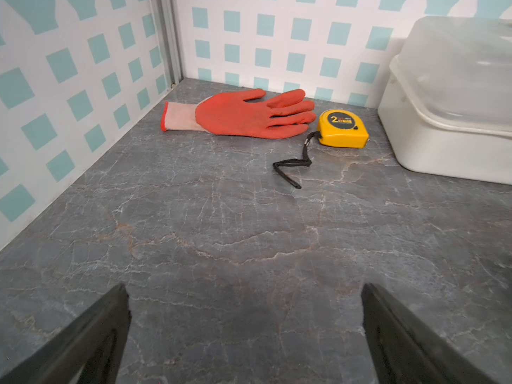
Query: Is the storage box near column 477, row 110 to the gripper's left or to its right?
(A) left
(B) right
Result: (B)
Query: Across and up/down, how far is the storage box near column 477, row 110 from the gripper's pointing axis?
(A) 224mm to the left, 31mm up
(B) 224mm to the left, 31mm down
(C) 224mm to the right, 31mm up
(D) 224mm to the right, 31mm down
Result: (C)
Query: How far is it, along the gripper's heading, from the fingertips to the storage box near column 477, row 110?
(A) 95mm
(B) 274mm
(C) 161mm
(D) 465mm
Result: (C)
